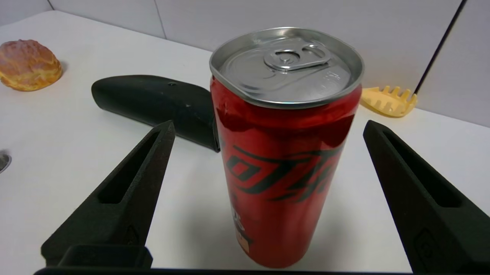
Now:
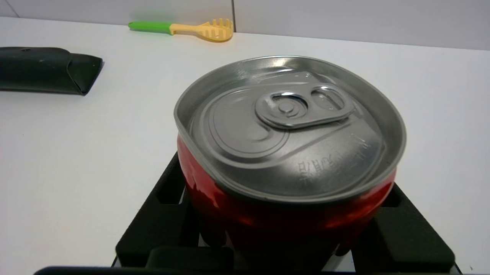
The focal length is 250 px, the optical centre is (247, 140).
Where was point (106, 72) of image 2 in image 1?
hidden
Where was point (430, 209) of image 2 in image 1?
out of view
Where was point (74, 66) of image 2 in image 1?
hidden
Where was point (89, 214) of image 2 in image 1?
out of view
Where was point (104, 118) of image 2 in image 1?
hidden
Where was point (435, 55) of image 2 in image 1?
out of view
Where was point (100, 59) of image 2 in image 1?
hidden
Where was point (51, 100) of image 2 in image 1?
[183, 148]
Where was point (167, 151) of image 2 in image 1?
out of view
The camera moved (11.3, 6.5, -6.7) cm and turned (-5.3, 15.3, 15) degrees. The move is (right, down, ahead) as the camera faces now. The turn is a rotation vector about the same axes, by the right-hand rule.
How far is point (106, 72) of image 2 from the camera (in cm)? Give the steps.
Match in image 1: hidden, so can't triangulate
Depth ≈ 35.9 cm
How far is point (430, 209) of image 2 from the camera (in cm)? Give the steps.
Match in image 1: out of view, so can't triangulate
Depth ≈ 21.2 cm
